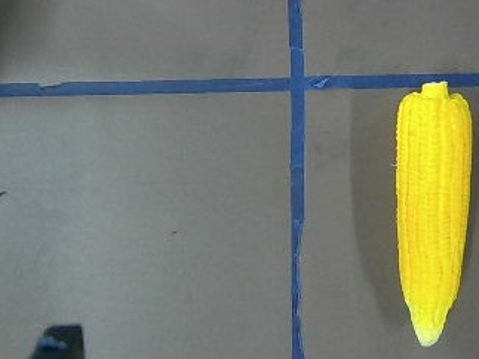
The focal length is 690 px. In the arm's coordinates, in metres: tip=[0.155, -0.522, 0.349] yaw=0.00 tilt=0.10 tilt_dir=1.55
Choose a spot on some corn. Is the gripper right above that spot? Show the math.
Corn: at (435, 123)
Where the gripper would land: (259, 166)
Offset right in the picture ≈ 0.118 m
Offset up in the picture ≈ 0.031 m
Picture right, in the arm's axes = (cos(yaw), sin(yaw)) = (cos(0.00), sin(0.00)) = (1.000, 0.000)
Picture up, in the arm's axes = (-sin(yaw), cos(yaw)) = (0.000, 1.000)
Move = offset right × picture right + offset up × picture up = 0.118 × (1.000, 0.000) + 0.031 × (0.000, 1.000) = (0.118, 0.031) m
Goal = tip + move = (0.155, -0.522) + (0.118, 0.031) = (0.273, -0.491) m
Distance to move = √(0.118² + 0.031²) = 0.122 m
Lined up (within 0.02 m)? 0.122 ≥ 0.02, so no
